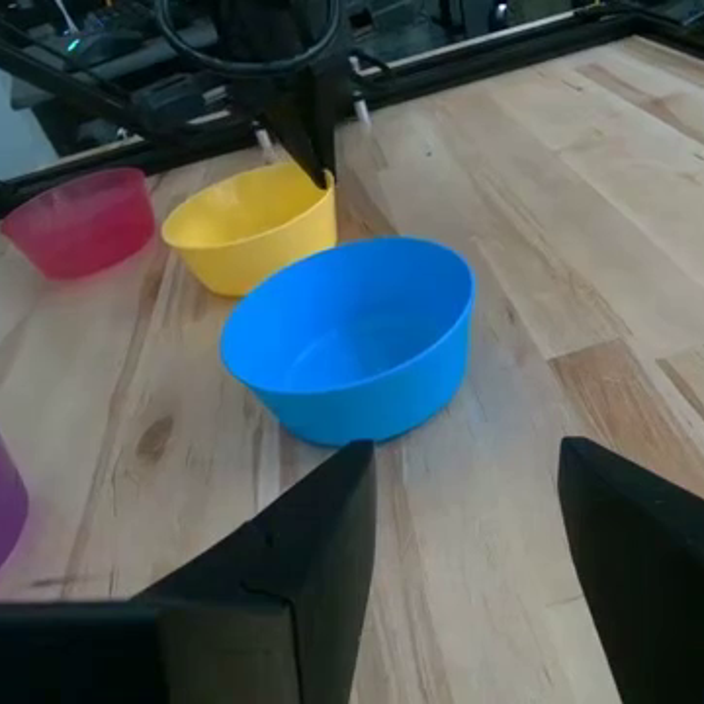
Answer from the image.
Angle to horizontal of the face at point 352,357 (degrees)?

3

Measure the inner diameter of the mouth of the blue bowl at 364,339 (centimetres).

11.4

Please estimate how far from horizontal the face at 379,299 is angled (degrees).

70

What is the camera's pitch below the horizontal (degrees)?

35

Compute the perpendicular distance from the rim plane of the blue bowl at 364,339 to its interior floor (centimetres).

4.4

